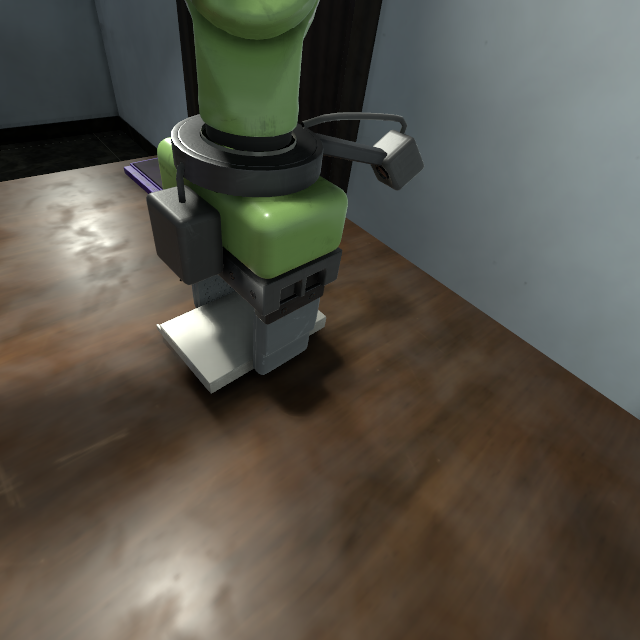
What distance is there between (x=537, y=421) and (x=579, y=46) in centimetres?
64.1

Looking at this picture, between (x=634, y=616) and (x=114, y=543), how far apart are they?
0.246 metres

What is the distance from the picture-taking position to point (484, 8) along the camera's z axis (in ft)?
2.215

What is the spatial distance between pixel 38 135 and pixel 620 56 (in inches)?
97.60

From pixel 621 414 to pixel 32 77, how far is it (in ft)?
8.536

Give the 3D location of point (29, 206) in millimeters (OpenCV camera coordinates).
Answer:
(-265, -103, 360)

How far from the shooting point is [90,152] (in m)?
2.045

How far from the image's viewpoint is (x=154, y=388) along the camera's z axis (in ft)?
0.793

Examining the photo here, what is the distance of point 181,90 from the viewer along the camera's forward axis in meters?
1.587

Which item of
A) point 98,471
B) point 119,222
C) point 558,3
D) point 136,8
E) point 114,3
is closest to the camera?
point 98,471

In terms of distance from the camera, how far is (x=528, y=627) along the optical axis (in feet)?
0.585

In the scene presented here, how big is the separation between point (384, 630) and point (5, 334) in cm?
27.7

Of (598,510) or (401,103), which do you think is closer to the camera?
(598,510)

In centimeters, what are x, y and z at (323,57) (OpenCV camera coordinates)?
(1.0, -72.8, 109.5)

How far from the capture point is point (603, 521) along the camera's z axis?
8.57 inches

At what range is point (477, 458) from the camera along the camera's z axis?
23.5 cm

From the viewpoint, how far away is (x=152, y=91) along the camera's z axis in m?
1.795

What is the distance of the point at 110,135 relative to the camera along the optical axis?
7.281 ft

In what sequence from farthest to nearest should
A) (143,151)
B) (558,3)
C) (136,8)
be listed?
(143,151) > (136,8) > (558,3)

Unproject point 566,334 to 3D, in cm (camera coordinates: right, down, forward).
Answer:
(49.1, 2.9, 78.7)

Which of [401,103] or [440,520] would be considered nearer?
[440,520]

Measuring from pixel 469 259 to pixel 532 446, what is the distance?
70.7cm

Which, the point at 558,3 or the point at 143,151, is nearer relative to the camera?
the point at 558,3
